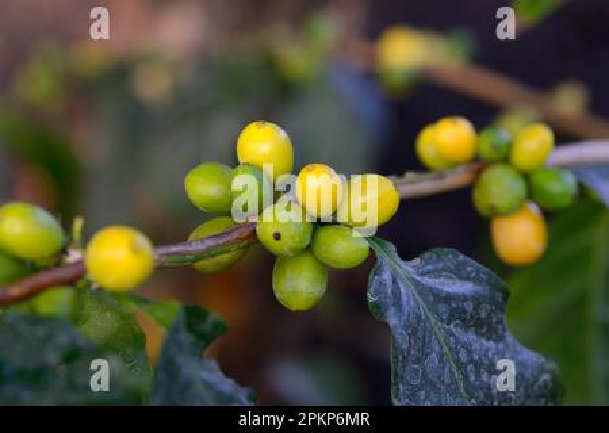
How wide do my fingers need to spread to hold the green coffee cherry seen at (222, 257)? (Unit: centimeters) Return JSON. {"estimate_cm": 1}
The yellow coffee cherry seen at (119, 259) — depth? (Unit: centimeters) Return JSON. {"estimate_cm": 25}
Estimate the distance that separates the green coffee cherry seen at (222, 257) and the cluster of coffee cherries seen at (290, 211). (Unit: centimeters) Return JSON. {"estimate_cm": 2}
i need the depth for the cluster of coffee cherries seen at (290, 211)
(Unit: centimeters) Return JSON. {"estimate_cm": 28}
Estimate the camera's range to the green coffee cherry seen at (222, 257). (Unit: centimeters) Return JSON. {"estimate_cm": 28}
